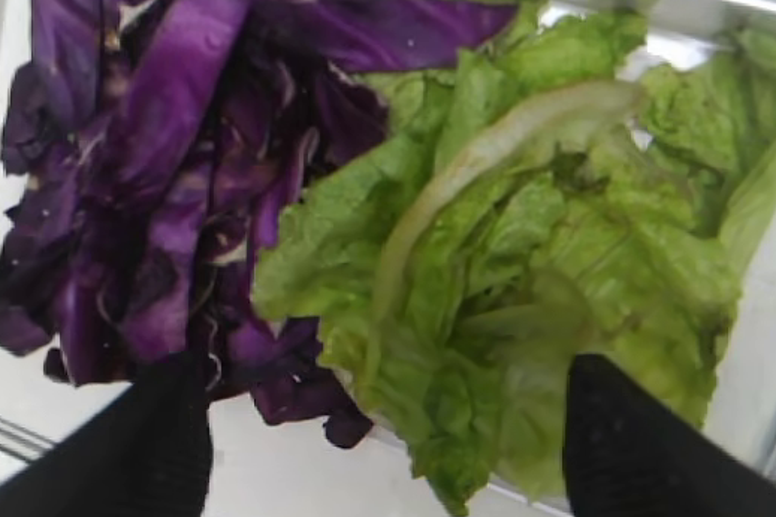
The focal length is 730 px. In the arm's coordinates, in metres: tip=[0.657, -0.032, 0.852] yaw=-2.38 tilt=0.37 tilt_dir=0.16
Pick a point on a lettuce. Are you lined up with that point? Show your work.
Lettuce: at (547, 277)
Spot straight below the gripper: (442, 332)
Offset right in the image ≈ 0.021 m
Offset up in the image ≈ 0.010 m
Image right, in the arm's axes = (cos(yaw), sin(yaw)) = (cos(-2.38), sin(-2.38)) = (-0.724, -0.690)
Image up, in the arm's axes = (-sin(yaw), cos(yaw)) = (0.690, -0.724)
Move = offset right × image right + offset up × image up = 0.021 × (-0.724, -0.690) + 0.010 × (0.690, -0.724) = (-0.008, -0.022) m
Target = tip + move = (0.657, -0.032) + (-0.008, -0.022) = (0.649, -0.054) m
Distance to move = √((-0.008)² + (-0.022)²) = 0.023 m
Lined up (within 0.02 m)? 0.023 ≥ 0.02, so no
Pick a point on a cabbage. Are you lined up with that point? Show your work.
Cabbage: at (160, 127)
Spot straight below the gripper: (442, 332)
Offset right in the image ≈ -0.070 m
Offset up in the image ≈ 0.041 m
Image right, in the arm's axes = (cos(yaw), sin(yaw)) = (cos(-2.38), sin(-2.38)) = (-0.724, -0.690)
Image up, in the arm's axes = (-sin(yaw), cos(yaw)) = (0.690, -0.724)
Move = offset right × image right + offset up × image up = -0.070 × (-0.724, -0.690) + 0.041 × (0.690, -0.724) = (0.079, 0.019) m
Target = tip + move = (0.657, -0.032) + (0.079, 0.019) = (0.736, -0.013) m
Distance to move = √(0.079² + 0.019²) = 0.081 m
Lined up (within 0.02 m)? 0.081 ≥ 0.02, so no
